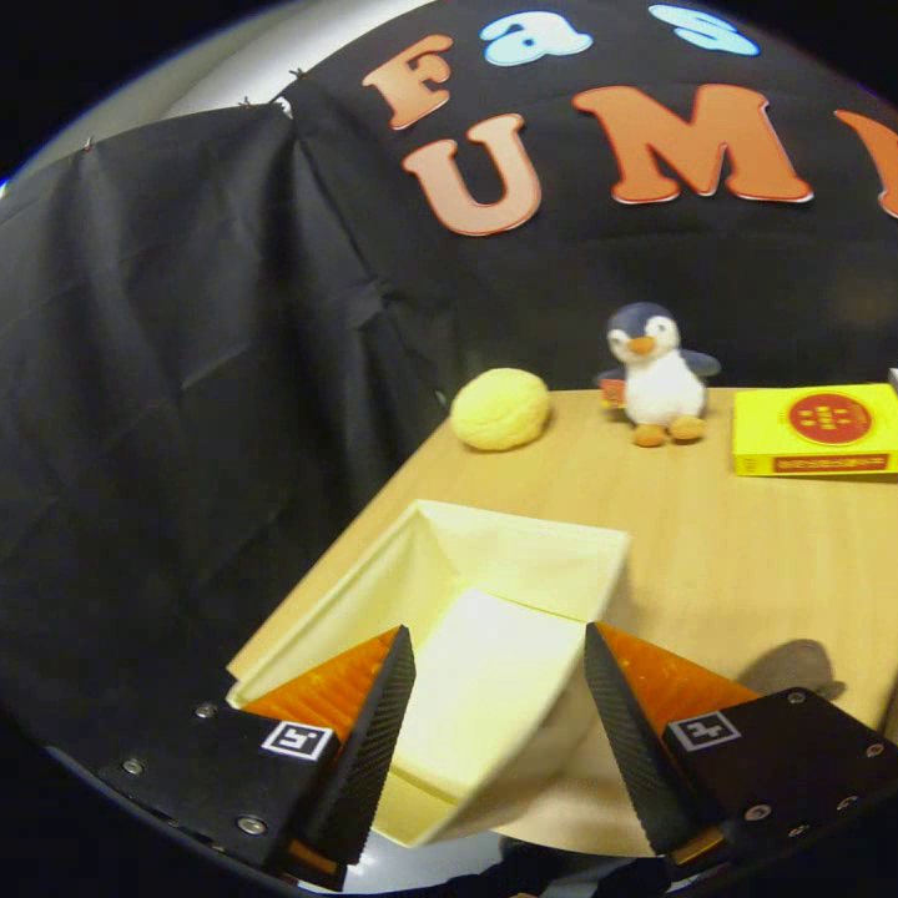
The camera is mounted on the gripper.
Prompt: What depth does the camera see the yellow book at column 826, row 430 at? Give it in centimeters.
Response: 38.2 centimeters

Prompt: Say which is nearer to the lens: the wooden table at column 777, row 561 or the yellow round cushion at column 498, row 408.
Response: the wooden table

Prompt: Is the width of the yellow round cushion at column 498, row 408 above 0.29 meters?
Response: nope

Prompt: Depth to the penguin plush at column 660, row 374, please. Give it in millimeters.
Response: 526 millimeters

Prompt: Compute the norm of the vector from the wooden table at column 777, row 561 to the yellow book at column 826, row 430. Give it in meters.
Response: 0.211 meters

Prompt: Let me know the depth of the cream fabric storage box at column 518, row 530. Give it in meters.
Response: 0.291 meters

